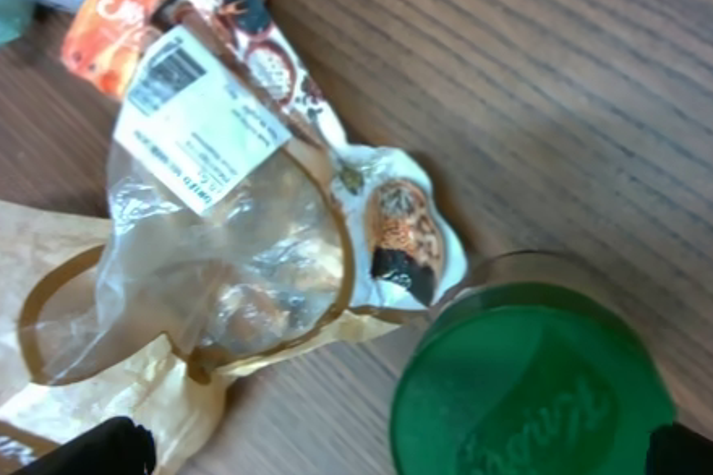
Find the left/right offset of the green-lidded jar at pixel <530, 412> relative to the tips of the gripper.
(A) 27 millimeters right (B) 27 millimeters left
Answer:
(A)
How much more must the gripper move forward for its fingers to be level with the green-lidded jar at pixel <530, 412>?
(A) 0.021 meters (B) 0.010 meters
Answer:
(A)
